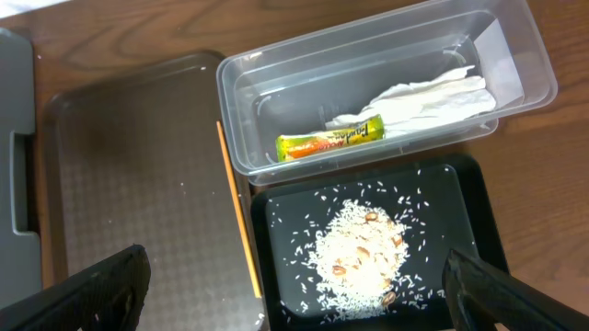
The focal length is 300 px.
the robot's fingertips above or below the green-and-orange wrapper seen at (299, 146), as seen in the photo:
Below.
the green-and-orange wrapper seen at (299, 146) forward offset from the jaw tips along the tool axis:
27.4 cm.
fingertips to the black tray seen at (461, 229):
33.7 cm.
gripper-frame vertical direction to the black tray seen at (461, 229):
Down.
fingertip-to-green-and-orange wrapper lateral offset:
Right by 0.8 cm.
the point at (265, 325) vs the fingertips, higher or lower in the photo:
Lower.
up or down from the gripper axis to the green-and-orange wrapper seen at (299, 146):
Down.
